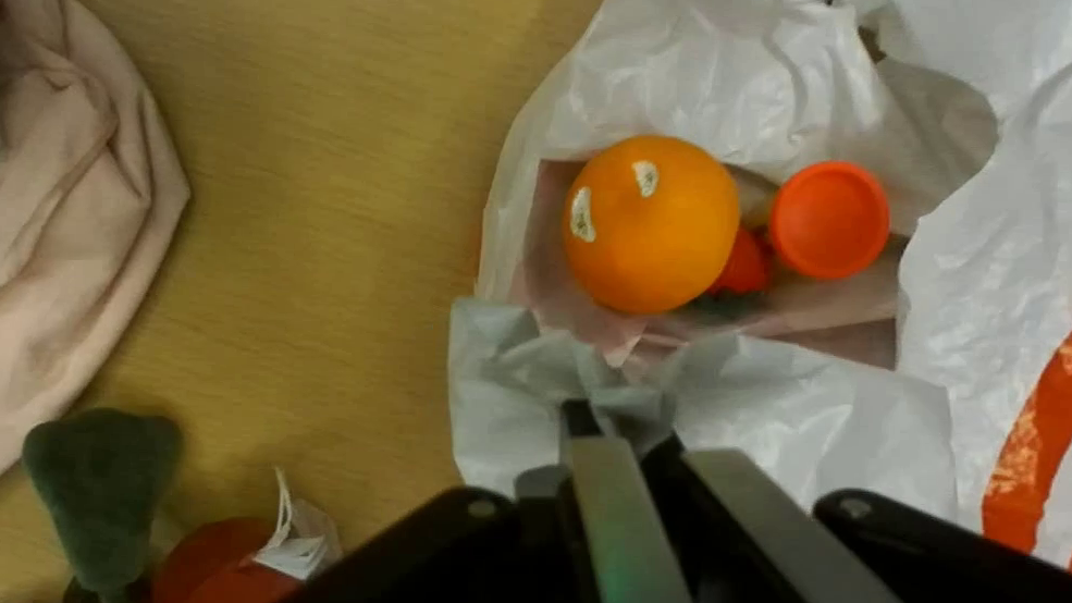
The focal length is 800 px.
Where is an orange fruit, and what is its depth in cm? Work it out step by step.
Position in the image: (649, 225)
Endpoints: (633, 312), (667, 137)
Size in pixels = √((667 − 633)² + (312 − 137)²) = 178 px
True size ≈ 7.3 cm
Distance = focal length × true size ÷ size in pixels = 800 × 7.3 ÷ 178 = 32.8 cm
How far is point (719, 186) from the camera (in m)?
0.323
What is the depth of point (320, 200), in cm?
38.9
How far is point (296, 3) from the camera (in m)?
0.386
